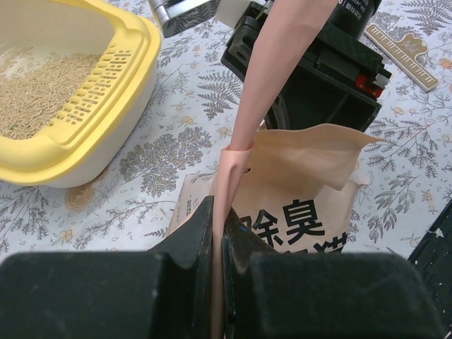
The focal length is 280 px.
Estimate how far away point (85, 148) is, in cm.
29.4
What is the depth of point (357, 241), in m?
0.313
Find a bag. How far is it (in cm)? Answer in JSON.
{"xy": [291, 187], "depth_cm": 16.1}
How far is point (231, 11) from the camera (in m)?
0.178
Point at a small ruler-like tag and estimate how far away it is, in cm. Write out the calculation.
Pixel: (404, 51)
Endpoints: (396, 63), (419, 38)
Span in the image = √((419 - 396)² + (63 - 38)²) = 34 px
Actual span ≈ 5.0 cm
Depth = focal length × actual span / span in the image = 280 × 5.0 / 34 = 41.2 cm
